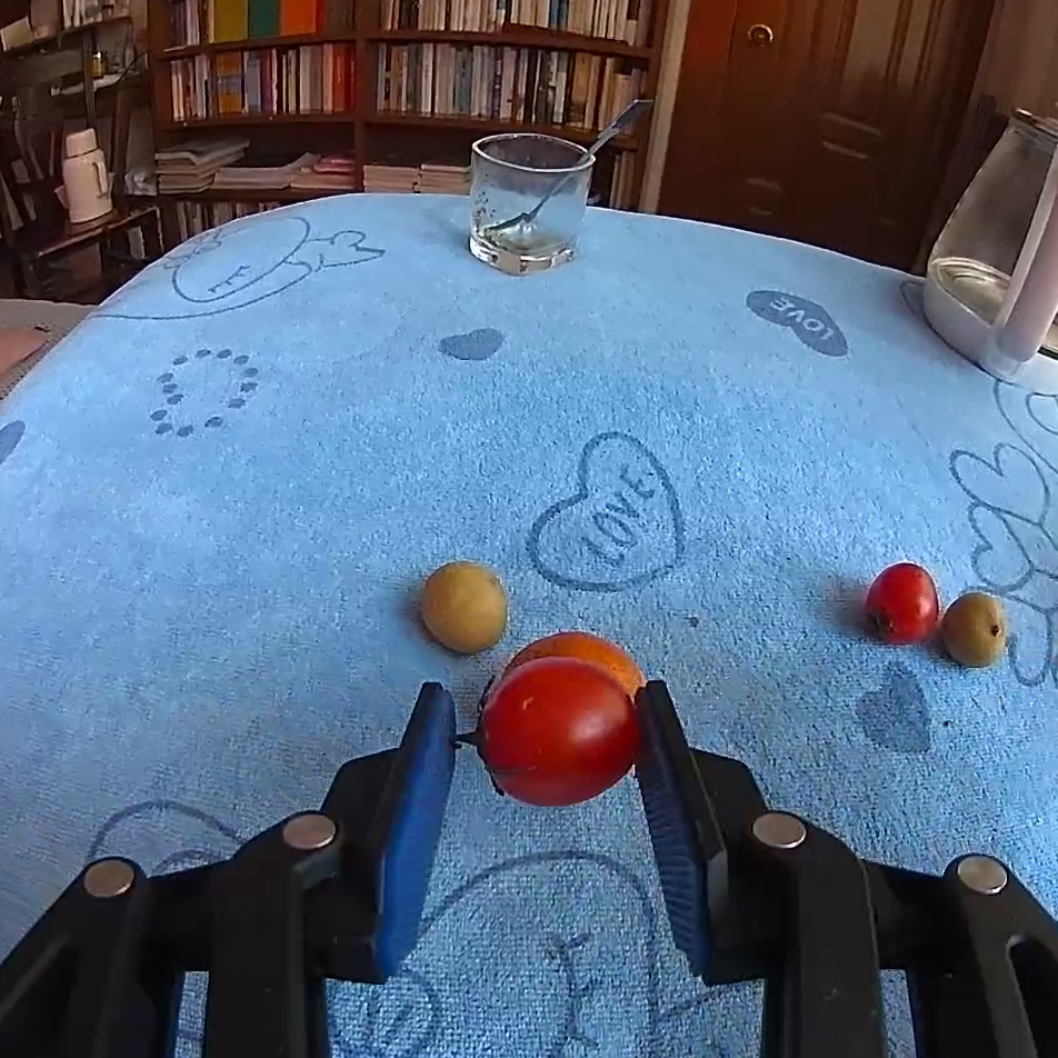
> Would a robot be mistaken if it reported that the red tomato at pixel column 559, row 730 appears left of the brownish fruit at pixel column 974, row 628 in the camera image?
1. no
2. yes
1
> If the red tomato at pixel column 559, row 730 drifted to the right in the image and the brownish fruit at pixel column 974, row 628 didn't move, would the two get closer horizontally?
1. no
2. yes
2
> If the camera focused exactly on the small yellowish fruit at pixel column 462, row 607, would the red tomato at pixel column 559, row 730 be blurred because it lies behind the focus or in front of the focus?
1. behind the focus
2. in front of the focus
2
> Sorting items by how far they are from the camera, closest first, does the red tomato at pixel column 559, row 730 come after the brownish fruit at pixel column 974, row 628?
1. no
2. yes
1
